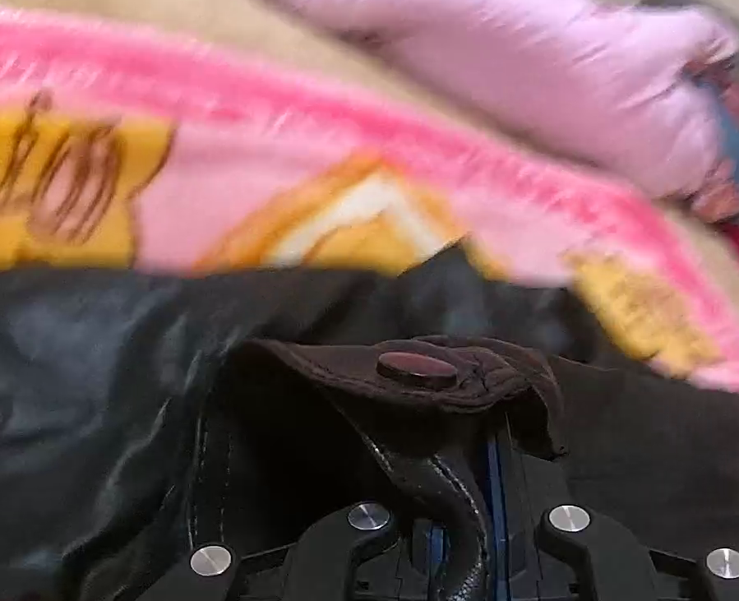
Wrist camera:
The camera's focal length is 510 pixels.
Can you tell how far the surface at (255,581) is from the camera (cm)? Answer: The surface at (255,581) sits 7.4 centimetres from the camera.
Guess how far the snap button near (416,368) is from the lens. [cm] Answer: From the viewpoint of this photo, the snap button near (416,368) is 11.0 centimetres away.
How far apart are the surface at (255,581) and the snap button near (416,368) in real space, point to point (cm)? Answer: The straight-line distance between the surface at (255,581) and the snap button near (416,368) is 5.7 centimetres.
Looking at this photo, is the surface at (100,463) or the pink blanket near (205,161) farther from where the picture was taken? Answer: Of the surface at (100,463) and the pink blanket near (205,161), the more distant from the viewpoint is the pink blanket near (205,161).
what is distance of the surface at (413,284) to the camera
[cm] Answer: The surface at (413,284) has a depth from the camera of 32.8 centimetres.
